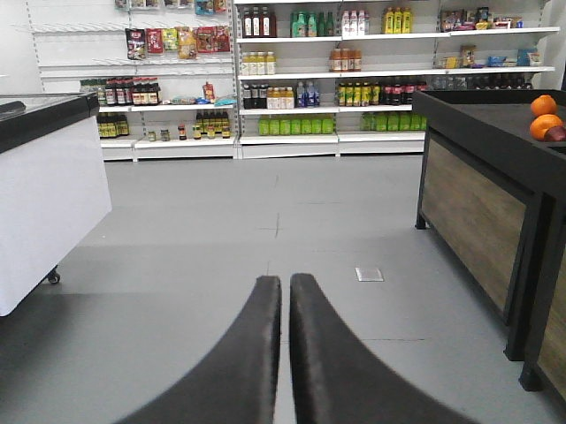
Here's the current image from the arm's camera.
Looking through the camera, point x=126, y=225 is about 261 centimetres away.
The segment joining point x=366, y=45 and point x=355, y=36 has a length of 29 centimetres.
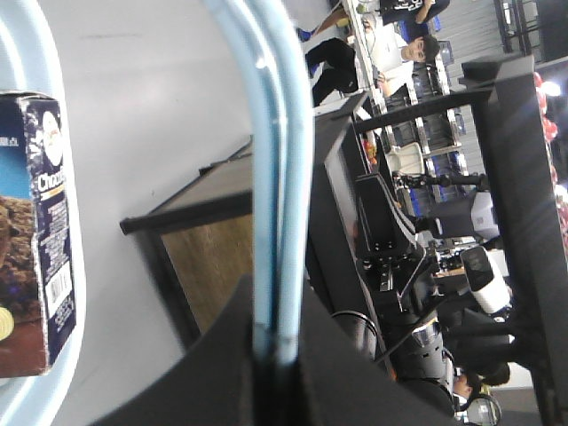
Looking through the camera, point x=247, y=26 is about 8 centimetres away.
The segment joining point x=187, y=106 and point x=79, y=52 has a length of 63 centimetres.
